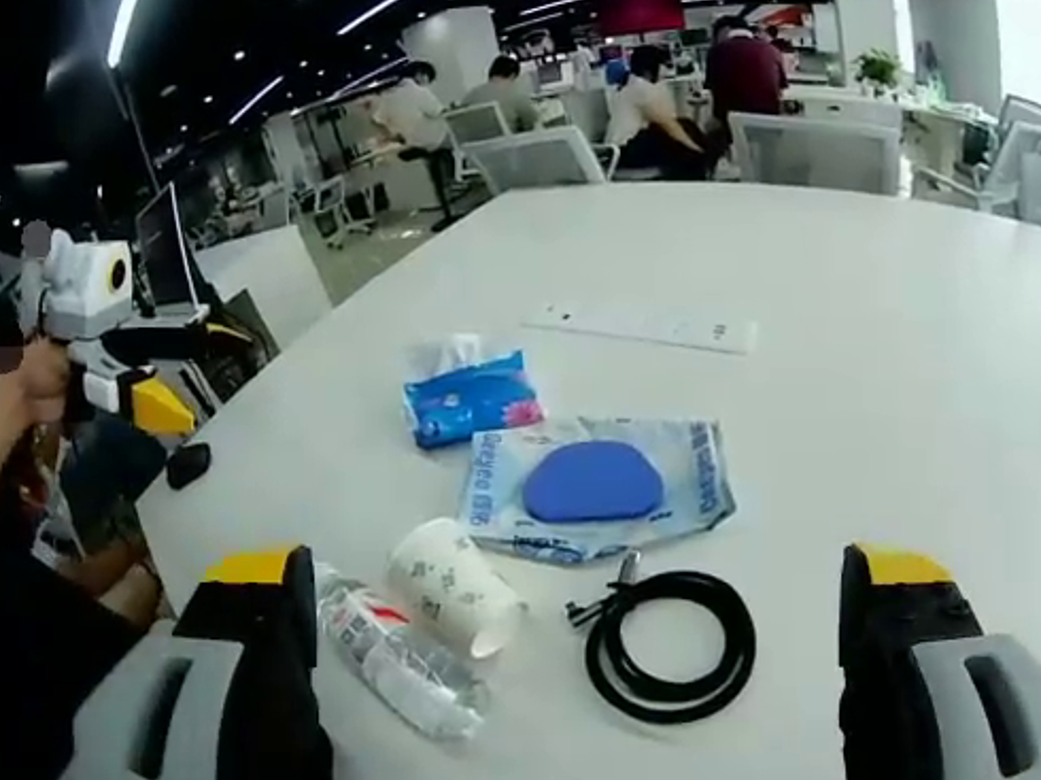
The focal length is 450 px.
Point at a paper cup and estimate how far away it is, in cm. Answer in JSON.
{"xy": [440, 572], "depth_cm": 26.4}
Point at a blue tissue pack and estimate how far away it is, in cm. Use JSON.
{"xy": [474, 398], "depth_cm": 44.7}
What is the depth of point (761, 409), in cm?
40.4
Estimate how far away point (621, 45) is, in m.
2.929
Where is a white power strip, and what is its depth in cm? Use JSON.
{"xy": [606, 321], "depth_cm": 57.9}
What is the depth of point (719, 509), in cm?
31.2
